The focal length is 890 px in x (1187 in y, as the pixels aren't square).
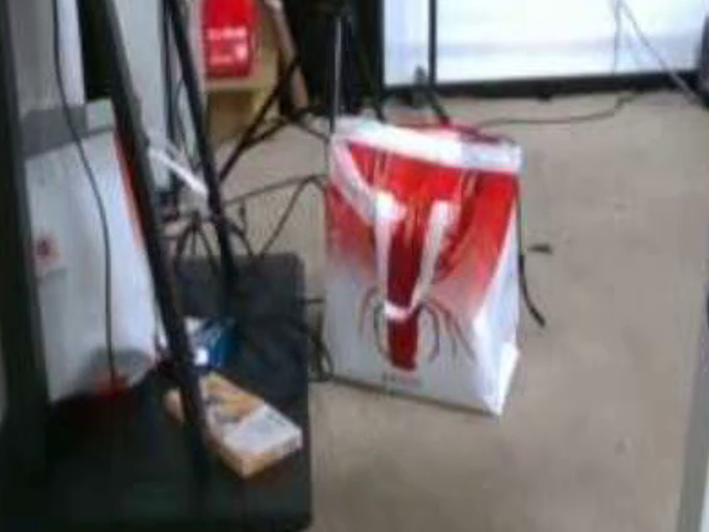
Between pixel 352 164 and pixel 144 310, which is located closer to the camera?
pixel 144 310

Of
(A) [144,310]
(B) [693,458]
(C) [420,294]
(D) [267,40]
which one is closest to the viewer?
(B) [693,458]

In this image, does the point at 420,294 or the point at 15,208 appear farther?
the point at 420,294

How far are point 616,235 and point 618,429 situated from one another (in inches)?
27.68

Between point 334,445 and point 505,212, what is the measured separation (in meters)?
0.352

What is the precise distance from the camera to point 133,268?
3.728 feet

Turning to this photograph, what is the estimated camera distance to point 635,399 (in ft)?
4.648

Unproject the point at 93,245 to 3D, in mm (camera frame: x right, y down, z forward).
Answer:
(-333, -19, 1104)

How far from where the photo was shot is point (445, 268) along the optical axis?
1313 millimetres

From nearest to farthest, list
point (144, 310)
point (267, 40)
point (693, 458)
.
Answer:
point (693, 458) < point (144, 310) < point (267, 40)

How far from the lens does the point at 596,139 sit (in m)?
2.613

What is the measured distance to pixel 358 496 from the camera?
120.0 centimetres

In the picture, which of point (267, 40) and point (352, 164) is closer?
point (352, 164)

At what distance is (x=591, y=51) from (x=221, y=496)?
230.6cm

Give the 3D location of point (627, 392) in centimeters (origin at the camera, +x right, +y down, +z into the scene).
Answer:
(42.3, 14.9, 143.7)

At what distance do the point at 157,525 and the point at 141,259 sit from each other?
26.6 cm

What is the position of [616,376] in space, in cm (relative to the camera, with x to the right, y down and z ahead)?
(41.9, 13.4, 148.1)

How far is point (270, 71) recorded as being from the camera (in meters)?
2.643

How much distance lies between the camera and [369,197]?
4.423ft

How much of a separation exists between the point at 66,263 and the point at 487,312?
60.5 cm

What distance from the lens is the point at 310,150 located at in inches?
95.84

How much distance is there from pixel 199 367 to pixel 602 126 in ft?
5.867

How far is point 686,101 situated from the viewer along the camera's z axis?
2951 mm
